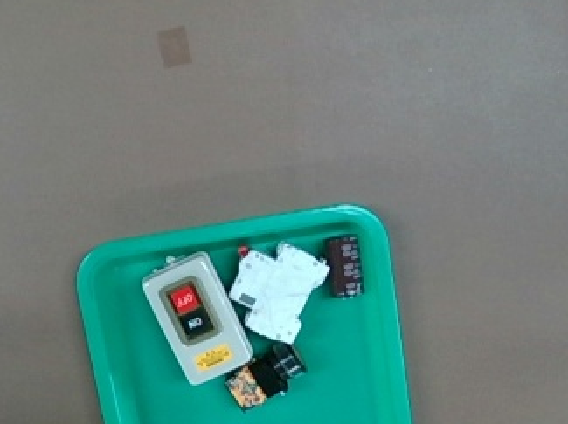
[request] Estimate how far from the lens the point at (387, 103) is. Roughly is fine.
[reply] 60 centimeters
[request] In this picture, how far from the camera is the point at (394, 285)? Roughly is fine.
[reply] 60 centimeters
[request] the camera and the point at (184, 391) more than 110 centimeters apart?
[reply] no
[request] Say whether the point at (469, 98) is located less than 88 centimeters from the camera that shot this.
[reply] yes
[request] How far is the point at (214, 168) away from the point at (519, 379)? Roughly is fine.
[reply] 34 centimeters
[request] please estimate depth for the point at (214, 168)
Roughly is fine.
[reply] 59 centimeters
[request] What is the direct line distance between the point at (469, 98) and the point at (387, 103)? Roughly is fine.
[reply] 7 centimeters
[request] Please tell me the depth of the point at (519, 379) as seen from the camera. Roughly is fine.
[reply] 62 centimeters
